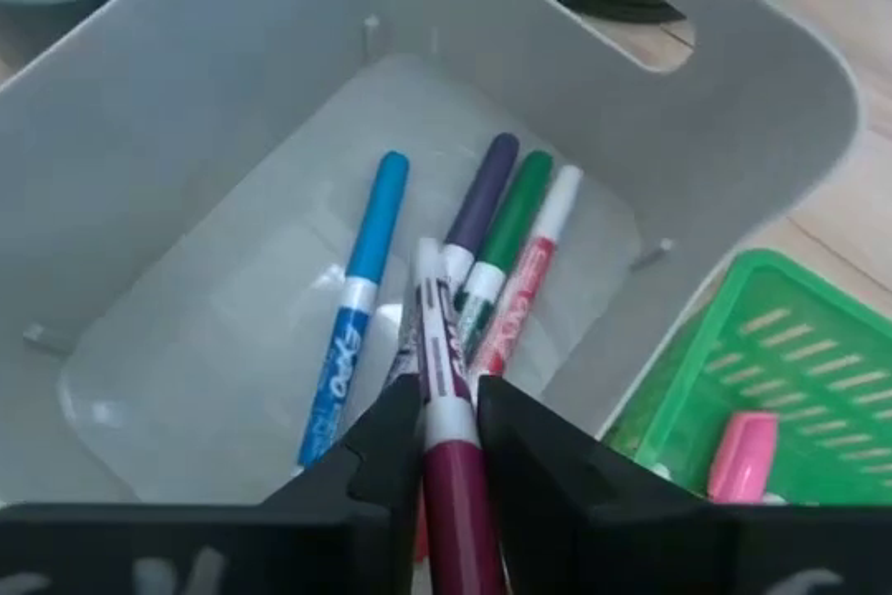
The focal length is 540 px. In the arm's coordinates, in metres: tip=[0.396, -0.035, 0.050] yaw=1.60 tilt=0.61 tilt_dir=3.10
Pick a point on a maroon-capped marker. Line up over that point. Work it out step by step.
Maroon-capped marker: at (450, 433)
Spot straight below the gripper: (450, 391)
Offset right in the image ≈ -0.002 m
Offset up in the image ≈ -0.008 m
Image right, in the arm's axes = (cos(yaw), sin(yaw)) = (cos(1.60), sin(1.60)) = (-0.029, 1.000)
Image up, in the arm's axes = (-sin(yaw), cos(yaw)) = (-1.000, -0.029)
Move = offset right * image right + offset up * image up = -0.002 * (-0.029, 1.000) + (-0.008) * (-1.000, -0.029) = (0.008, -0.002) m
Target = tip + move = (0.396, -0.035) + (0.008, -0.002) = (0.404, -0.037) m
Distance to move = sqrt(0.008^2 + (-0.002)^2) = 0.008 m
Lined up to begin with (within 0.02 m)? 0.008 < 0.02, so yes
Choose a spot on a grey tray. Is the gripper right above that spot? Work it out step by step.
Grey tray: at (116, 197)
Spot straight below the gripper: (450, 391)
Offset right in the image ≈ -0.085 m
Offset up in the image ≈ 0.052 m
Image right, in the arm's axes = (cos(yaw), sin(yaw)) = (cos(1.60), sin(1.60)) = (-0.029, 1.000)
Image up, in the arm's axes = (-sin(yaw), cos(yaw)) = (-1.000, -0.029)
Move = offset right * image right + offset up * image up = -0.085 * (-0.029, 1.000) + 0.052 * (-1.000, -0.029) = (-0.050, -0.087) m
Target = tip + move = (0.396, -0.035) + (-0.050, -0.087) = (0.346, -0.122) m
Distance to move = sqrt((-0.050)^2 + (-0.087)^2) = 0.100 m
Lined up (within 0.02 m)? 0.100 >= 0.02, so no
